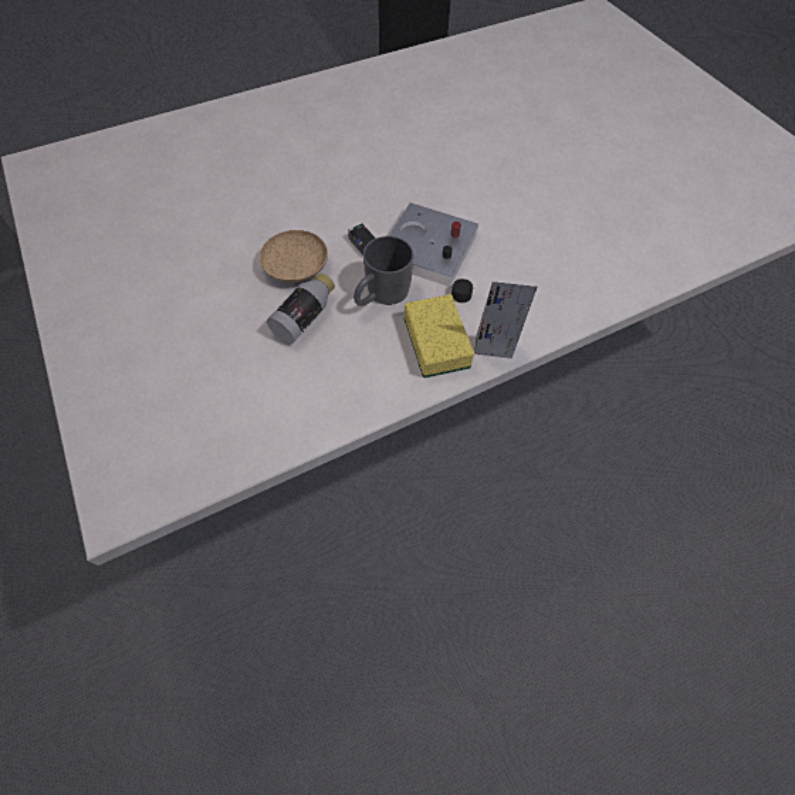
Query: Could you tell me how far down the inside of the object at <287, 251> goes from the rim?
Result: 2.0 cm
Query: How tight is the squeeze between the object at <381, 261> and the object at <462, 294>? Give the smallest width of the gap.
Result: 6.1 cm
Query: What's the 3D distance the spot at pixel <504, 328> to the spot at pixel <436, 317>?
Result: 9.8 cm
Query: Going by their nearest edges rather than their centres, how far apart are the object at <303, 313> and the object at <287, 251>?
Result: 0.8 cm
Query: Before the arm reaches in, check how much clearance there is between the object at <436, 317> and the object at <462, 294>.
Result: 2.0 cm
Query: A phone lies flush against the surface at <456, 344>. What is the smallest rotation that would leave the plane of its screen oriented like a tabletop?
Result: 0°
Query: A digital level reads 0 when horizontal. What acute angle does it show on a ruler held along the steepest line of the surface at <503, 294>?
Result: 90°
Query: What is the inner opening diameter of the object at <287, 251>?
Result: 9.9 cm
